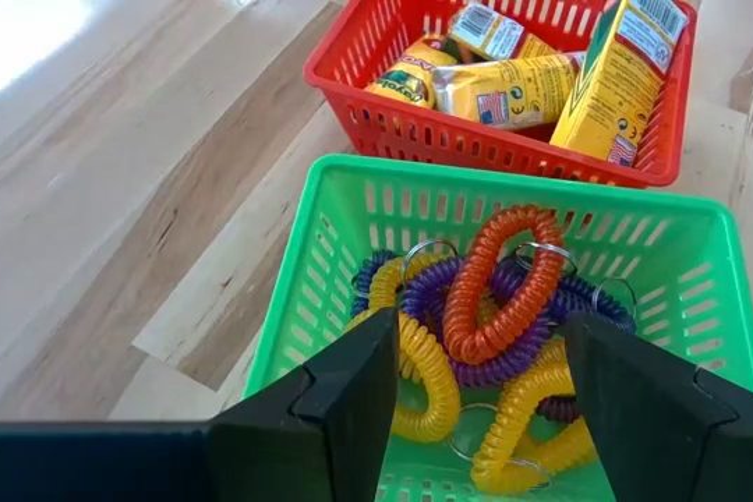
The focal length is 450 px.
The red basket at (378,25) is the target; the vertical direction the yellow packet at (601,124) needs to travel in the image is up.
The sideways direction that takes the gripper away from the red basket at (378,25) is right.
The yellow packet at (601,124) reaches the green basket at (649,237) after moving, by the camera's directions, 0.5 inches to the right, 1.9 inches down and 0.5 inches back.
